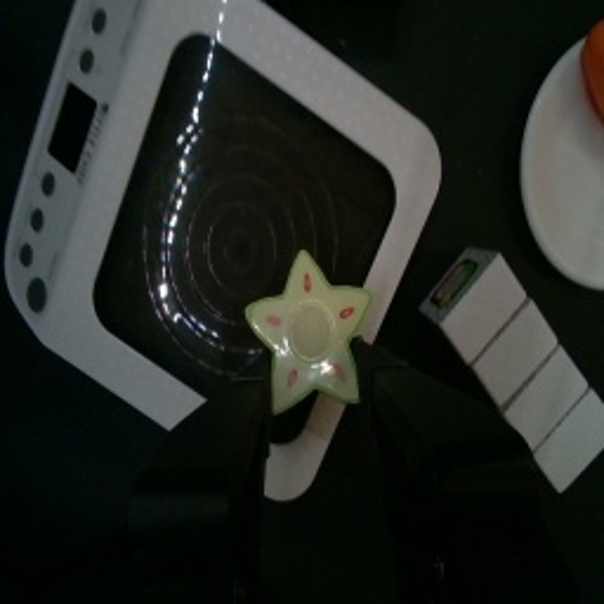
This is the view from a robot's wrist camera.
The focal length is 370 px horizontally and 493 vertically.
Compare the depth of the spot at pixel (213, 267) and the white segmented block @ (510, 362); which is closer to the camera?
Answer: The white segmented block @ (510, 362).
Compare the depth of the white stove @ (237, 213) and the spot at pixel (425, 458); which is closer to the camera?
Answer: The spot at pixel (425, 458).
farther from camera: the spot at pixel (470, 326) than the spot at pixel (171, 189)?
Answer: No.
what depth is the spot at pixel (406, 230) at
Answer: 197 millimetres.
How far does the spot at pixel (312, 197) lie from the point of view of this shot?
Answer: 198 millimetres.
